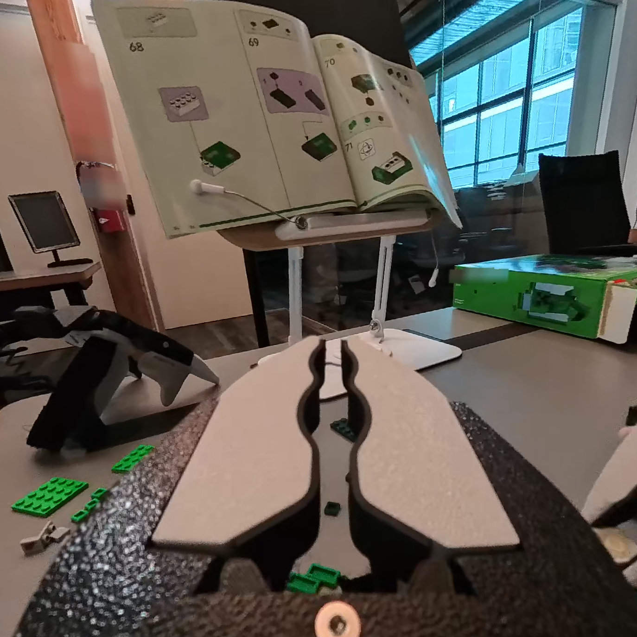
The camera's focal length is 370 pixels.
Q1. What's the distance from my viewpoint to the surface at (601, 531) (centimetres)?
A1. From the lens, the surface at (601, 531) is about 14.6 centimetres away.

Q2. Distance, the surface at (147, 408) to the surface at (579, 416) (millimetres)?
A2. Taking depth into account, the surface at (147, 408) and the surface at (579, 416) are 405 millimetres apart.

